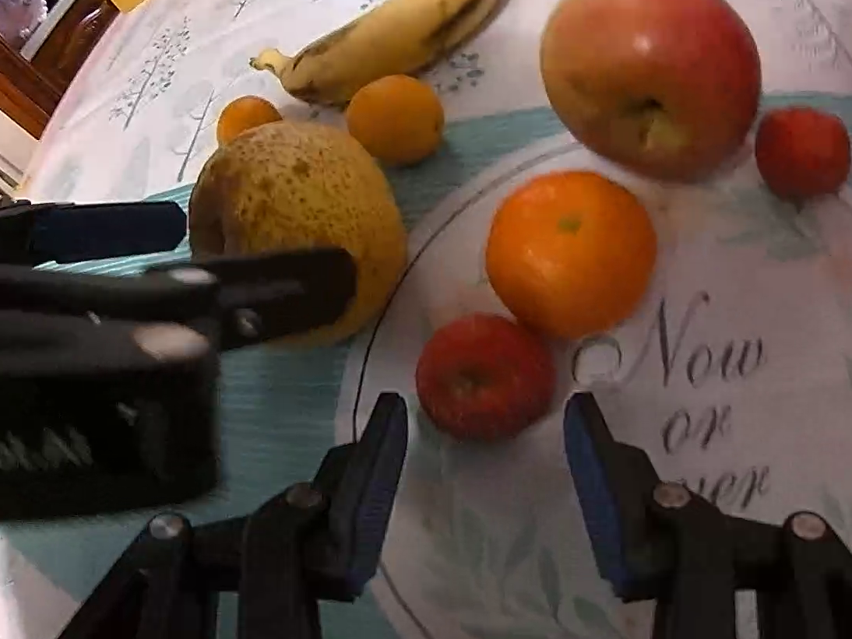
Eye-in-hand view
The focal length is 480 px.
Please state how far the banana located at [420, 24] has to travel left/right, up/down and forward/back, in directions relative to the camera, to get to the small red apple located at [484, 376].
right by 26 millimeters, down by 128 millimeters and back by 62 millimeters
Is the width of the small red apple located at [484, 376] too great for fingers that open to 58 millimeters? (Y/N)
N
